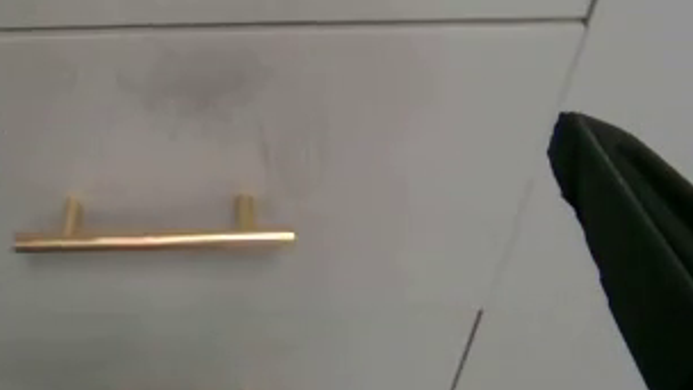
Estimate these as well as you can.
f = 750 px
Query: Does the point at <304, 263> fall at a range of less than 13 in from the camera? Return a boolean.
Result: False
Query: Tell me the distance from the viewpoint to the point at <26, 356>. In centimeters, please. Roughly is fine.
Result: 56 cm
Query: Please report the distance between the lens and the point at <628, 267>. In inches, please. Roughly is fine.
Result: 4 in
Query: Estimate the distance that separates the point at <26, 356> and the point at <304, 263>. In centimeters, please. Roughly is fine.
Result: 24 cm
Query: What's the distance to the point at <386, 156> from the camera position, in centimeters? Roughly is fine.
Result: 43 cm
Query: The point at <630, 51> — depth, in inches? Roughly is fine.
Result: 16 in
